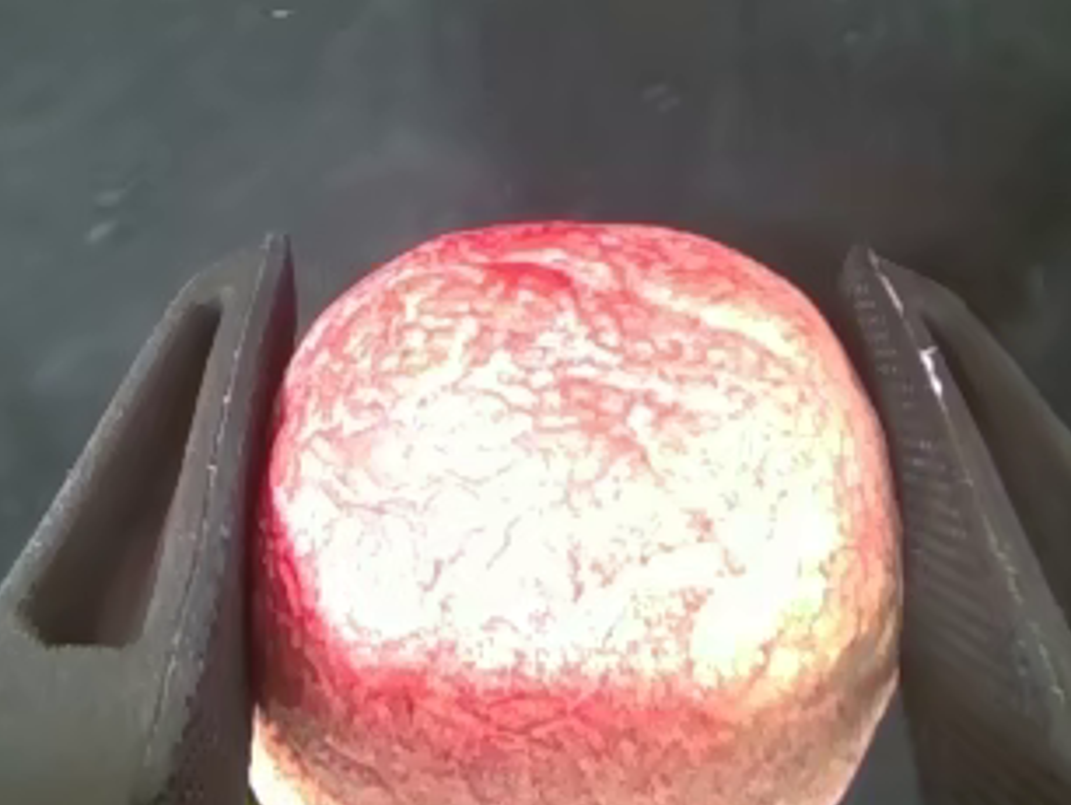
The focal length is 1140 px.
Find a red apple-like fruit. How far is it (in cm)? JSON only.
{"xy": [572, 607], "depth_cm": 8.0}
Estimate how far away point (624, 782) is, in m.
0.079
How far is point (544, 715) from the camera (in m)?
0.079
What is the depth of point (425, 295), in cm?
9.7
